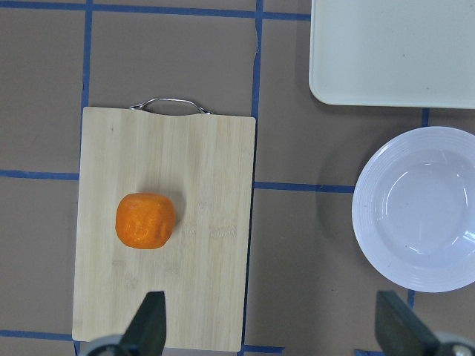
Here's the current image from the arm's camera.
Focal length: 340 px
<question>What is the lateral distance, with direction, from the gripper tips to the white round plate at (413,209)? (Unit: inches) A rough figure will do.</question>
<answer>9 in right</answer>
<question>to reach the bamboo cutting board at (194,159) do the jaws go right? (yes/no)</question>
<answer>No</answer>
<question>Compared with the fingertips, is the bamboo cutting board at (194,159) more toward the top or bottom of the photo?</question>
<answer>Top</answer>
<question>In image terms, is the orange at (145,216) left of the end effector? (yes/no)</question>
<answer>Yes</answer>
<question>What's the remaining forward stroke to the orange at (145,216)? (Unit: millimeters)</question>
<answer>258 mm</answer>
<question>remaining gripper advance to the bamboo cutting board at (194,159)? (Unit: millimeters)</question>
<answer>333 mm</answer>
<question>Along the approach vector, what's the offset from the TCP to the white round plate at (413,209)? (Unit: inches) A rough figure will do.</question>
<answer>13 in</answer>
